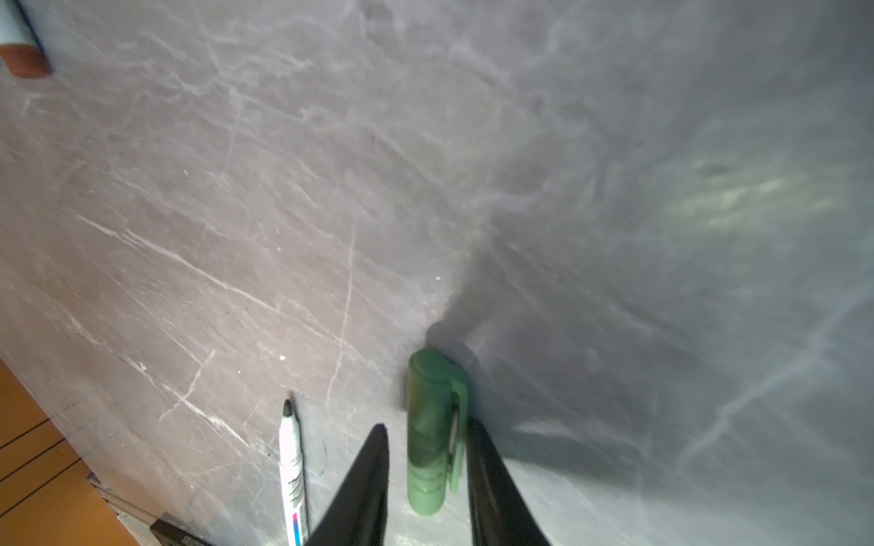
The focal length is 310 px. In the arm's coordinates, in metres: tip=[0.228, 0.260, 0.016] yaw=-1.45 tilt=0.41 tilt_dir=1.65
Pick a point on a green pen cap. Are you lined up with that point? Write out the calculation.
Green pen cap: pixel (430, 426)
Where the gripper would land: (429, 440)
Offset right in the picture ≈ 0.002 m
Offset up in the picture ≈ 0.009 m
Picture right, in the arm's axes = (cos(yaw), sin(yaw)) = (cos(-1.45), sin(-1.45)) = (0.121, -0.993)
Picture up, in the arm's axes = (-sin(yaw), cos(yaw)) = (0.993, 0.121)
Move = offset right * picture right + offset up * picture up = 0.002 * (0.121, -0.993) + 0.009 * (0.993, 0.121) = (0.009, -0.001) m
New position = tip + move = (0.228, 0.260) + (0.009, -0.001) = (0.237, 0.259) m
Distance to move = sqrt(0.009^2 + (-0.001)^2) = 0.009 m
Lined up (within 0.02 m)? 0.009 < 0.02, so yes
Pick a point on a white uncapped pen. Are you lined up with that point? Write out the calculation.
White uncapped pen: pixel (292, 472)
Where the gripper would land: (429, 440)
Offset right in the picture ≈ -0.068 m
Offset up in the picture ≈ -0.057 m
Picture right, in the arm's axes = (cos(yaw), sin(yaw)) = (cos(-1.45), sin(-1.45)) = (0.121, -0.993)
Picture up, in the arm's axes = (-sin(yaw), cos(yaw)) = (0.993, 0.121)
Move = offset right * picture right + offset up * picture up = -0.068 * (0.121, -0.993) + (-0.057) * (0.993, 0.121) = (-0.065, 0.061) m
New position = tip + move = (0.228, 0.260) + (-0.065, 0.061) = (0.163, 0.321) m
Distance to move = sqrt((-0.065)^2 + 0.061^2) = 0.089 m
Lined up (within 0.02 m)? 0.089 >= 0.02, so no
